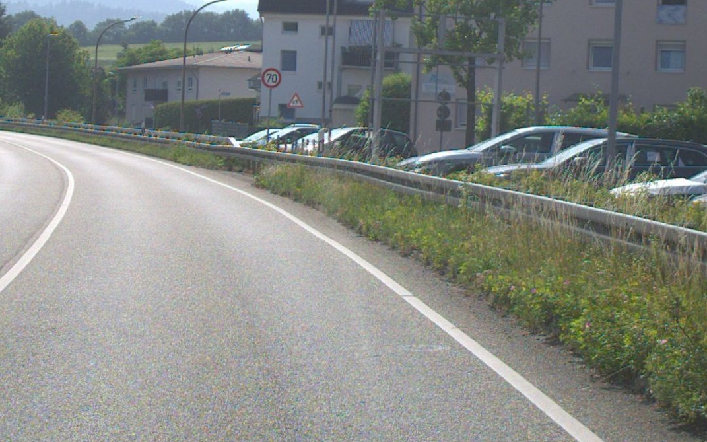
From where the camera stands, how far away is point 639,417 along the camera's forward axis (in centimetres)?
1188

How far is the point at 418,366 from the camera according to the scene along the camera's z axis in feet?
46.6

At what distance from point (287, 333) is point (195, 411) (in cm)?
422

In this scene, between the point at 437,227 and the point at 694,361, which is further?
the point at 437,227

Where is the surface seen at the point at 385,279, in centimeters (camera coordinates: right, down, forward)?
(30, 55, 2130)

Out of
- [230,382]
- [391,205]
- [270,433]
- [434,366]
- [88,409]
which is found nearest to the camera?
[270,433]

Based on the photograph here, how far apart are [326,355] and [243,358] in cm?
60

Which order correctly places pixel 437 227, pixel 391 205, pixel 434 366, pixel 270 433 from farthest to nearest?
pixel 391 205 > pixel 437 227 > pixel 434 366 > pixel 270 433

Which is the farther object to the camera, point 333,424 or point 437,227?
point 437,227

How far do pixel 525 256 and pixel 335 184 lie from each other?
2014 cm

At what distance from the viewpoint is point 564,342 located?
1563cm

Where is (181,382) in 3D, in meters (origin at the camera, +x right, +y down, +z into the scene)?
(-0.98, 0.92, 13.00)

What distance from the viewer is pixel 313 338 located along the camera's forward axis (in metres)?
16.0

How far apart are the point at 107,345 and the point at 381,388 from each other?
2.81 m

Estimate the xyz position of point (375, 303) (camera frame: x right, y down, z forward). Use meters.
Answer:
(0.18, 0.68, 18.78)

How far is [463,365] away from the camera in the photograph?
14262 millimetres

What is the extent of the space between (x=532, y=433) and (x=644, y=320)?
8.15ft

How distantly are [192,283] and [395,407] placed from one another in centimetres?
869

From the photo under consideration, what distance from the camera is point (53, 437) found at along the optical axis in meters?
10.8

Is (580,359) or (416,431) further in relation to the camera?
(580,359)

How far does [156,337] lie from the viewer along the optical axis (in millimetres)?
15635

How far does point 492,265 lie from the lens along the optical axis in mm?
20222

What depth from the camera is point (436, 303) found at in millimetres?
18805
